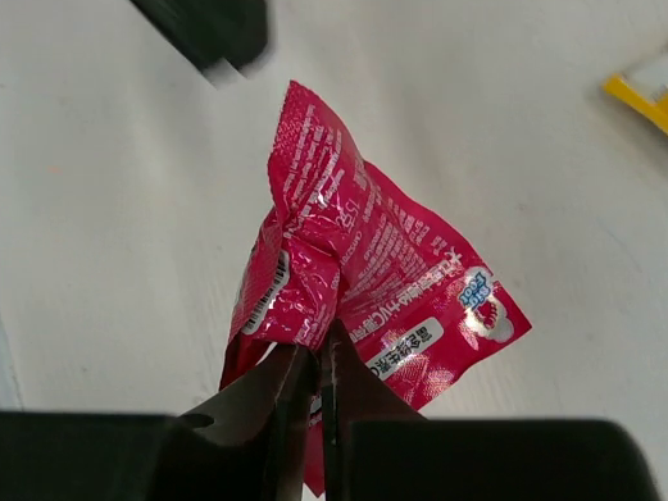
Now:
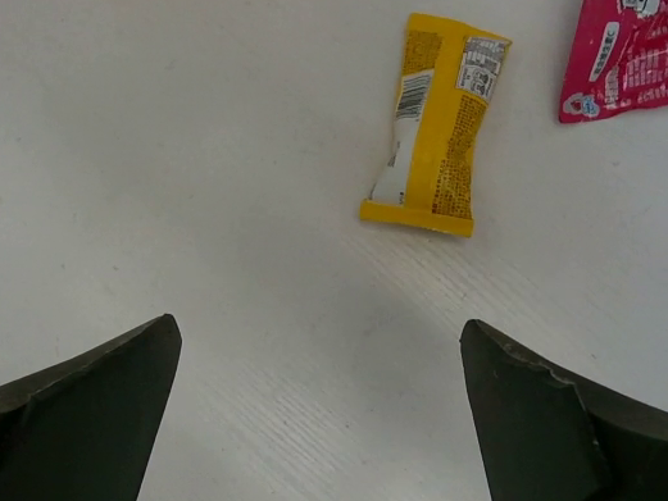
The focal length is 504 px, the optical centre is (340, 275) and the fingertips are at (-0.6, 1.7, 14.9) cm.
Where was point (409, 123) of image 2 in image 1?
out of view
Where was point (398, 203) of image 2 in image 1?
[651, 98]
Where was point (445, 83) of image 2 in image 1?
out of view
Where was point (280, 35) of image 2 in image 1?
out of view
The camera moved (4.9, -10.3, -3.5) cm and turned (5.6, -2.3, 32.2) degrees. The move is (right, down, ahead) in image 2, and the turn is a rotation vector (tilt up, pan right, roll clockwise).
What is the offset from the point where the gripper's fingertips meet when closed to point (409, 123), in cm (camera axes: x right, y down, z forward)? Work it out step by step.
Match in image 1: out of view, so can't triangulate
Depth ≈ 28.7 cm
Right of the camera = (x - centre x) · depth / focal length = (409 - 340) · 28.7 / 504 = 3.9 cm
Down from the camera = (y - centre y) · depth / focal length = (123 - 275) · 28.7 / 504 = -8.7 cm
Offset = (right, down, depth) - fingertips = (3.9, -8.7, 28.7) - (-0.6, 1.7, 14.9) = (4.5, -10.4, 13.8) cm
Between the fingers? no
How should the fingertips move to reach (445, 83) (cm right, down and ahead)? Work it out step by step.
Match in image 1: out of view, so can't triangulate
Depth ≈ 28.4 cm
Right of the camera = (x - centre x) · depth / focal length = (445 - 340) · 28.4 / 504 = 5.9 cm
Down from the camera = (y - centre y) · depth / focal length = (83 - 275) · 28.4 / 504 = -10.8 cm
Offset = (right, down, depth) - fingertips = (5.9, -10.8, 28.4) - (-0.6, 1.7, 14.9) = (6.5, -12.5, 13.5) cm
Between the fingers? no
